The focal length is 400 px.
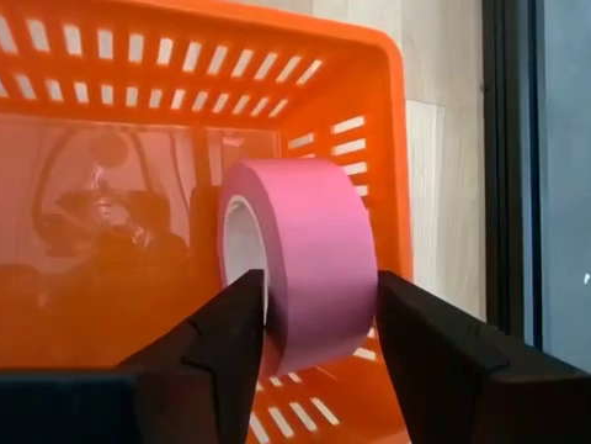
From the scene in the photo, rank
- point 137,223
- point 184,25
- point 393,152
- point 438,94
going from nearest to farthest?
point 184,25 < point 393,152 < point 137,223 < point 438,94

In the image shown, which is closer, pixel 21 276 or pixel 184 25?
pixel 184 25

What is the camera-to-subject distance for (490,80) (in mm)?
206

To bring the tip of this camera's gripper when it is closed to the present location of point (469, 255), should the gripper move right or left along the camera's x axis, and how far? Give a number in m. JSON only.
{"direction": "right", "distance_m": 0.078}

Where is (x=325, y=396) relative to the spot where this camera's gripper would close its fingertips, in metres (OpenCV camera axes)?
(0.001, 0.035, 0.013)

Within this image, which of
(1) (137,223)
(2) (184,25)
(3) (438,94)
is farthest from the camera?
(3) (438,94)

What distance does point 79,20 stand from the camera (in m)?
0.082

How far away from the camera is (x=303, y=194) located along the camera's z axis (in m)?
0.095

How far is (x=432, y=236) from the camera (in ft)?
0.620

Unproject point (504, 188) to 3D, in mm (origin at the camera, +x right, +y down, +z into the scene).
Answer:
(104, -17, 200)

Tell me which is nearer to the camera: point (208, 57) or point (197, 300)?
point (208, 57)

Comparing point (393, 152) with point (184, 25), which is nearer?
point (184, 25)

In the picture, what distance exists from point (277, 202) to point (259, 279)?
0.064 feet

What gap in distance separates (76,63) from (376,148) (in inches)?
3.21

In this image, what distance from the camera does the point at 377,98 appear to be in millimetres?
112

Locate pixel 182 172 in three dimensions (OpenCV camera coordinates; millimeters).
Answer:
(-39, -17, 137)

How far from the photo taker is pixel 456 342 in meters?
0.067

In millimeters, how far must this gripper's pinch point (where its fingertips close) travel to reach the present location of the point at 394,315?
24

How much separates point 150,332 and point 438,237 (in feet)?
0.438

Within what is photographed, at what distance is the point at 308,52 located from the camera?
0.106 metres

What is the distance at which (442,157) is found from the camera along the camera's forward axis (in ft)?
0.635

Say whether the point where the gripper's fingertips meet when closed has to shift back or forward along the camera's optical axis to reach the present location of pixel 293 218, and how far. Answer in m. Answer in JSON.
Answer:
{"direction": "back", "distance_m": 0.019}

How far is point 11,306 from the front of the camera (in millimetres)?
115

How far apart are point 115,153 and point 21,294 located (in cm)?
5.1

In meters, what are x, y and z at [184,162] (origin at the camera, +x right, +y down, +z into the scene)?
(-0.039, -0.021, 0.138)

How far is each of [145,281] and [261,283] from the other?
0.055m

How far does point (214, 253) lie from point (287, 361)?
2.38 inches
